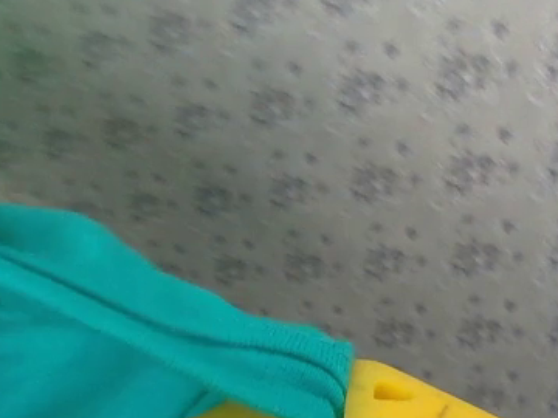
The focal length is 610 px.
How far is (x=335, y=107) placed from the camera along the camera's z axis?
0.525 meters

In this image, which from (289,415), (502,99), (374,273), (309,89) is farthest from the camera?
(374,273)

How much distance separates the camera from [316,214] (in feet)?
1.927

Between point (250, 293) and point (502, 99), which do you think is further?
point (250, 293)

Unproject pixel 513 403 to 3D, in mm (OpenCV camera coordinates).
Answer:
(240, 199, 613)

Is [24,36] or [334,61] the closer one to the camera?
[334,61]

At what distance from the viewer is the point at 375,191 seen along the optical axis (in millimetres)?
551

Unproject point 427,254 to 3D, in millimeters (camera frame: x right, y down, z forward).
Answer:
(139, 43, 564)

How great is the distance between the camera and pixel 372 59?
1.611 feet

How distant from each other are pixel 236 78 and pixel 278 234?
0.165m

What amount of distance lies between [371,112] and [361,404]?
0.455 m

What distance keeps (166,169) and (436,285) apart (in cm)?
29.3

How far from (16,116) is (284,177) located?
310 millimetres

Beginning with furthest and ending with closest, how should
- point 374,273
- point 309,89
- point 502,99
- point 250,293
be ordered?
point 250,293
point 374,273
point 309,89
point 502,99

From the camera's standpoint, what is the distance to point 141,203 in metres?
0.664

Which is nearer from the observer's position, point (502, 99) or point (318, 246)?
point (502, 99)

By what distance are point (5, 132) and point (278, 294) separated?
0.351 metres

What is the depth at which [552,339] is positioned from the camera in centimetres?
55.9

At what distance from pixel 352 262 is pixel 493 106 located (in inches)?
8.31

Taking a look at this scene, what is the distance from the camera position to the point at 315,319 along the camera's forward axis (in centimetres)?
65.4

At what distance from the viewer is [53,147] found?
671 millimetres

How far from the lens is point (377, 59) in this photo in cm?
48.9

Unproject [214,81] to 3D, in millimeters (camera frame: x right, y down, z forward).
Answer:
(-59, -118, 556)
